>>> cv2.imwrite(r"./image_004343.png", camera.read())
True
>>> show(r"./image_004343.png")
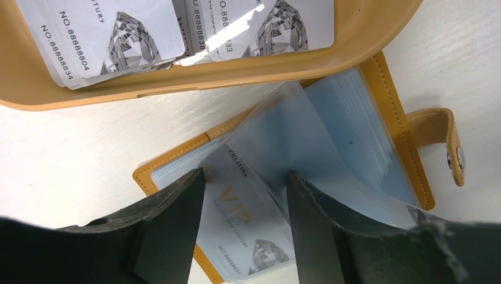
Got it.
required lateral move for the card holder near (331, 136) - Right
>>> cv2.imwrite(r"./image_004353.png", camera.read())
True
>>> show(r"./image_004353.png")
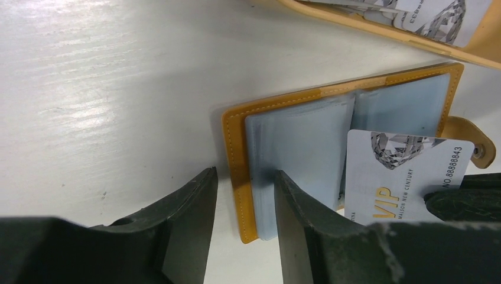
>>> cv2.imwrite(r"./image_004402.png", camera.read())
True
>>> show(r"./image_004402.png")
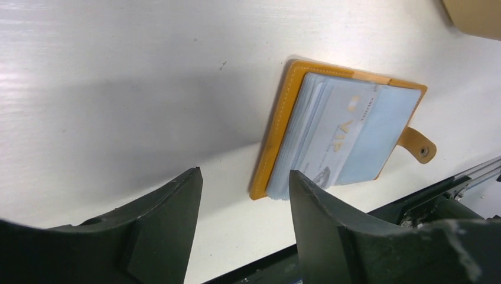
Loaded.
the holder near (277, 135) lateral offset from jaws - Right: 2.0 cm
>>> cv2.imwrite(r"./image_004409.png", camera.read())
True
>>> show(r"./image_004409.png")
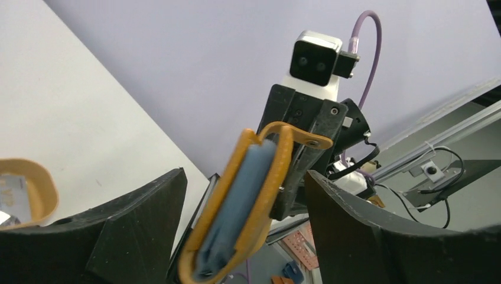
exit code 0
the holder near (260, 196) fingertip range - 4.2 cm
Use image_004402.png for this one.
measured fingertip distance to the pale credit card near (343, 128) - 8.5 cm
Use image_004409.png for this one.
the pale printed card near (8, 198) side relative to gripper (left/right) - Left
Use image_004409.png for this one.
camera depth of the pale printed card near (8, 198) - 36.1 cm
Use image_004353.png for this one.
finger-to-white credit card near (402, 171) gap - 8.7 cm
